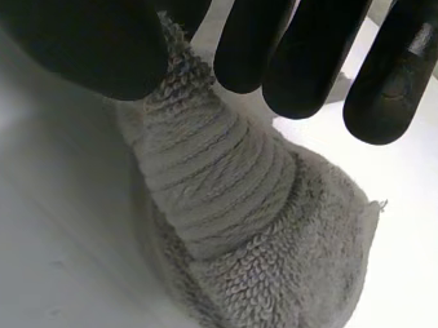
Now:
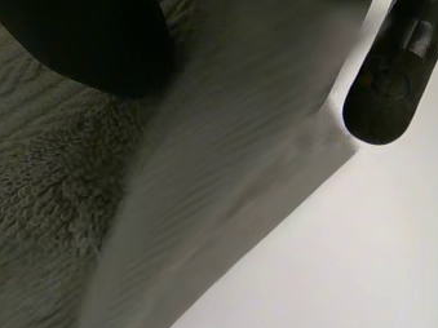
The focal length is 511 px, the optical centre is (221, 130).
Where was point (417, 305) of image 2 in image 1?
out of view
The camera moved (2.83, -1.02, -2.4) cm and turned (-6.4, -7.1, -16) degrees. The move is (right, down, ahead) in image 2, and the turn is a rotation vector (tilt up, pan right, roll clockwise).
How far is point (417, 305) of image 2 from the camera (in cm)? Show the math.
In image 1: out of view, so can't triangulate
Estimated depth ≈ 29.9 cm
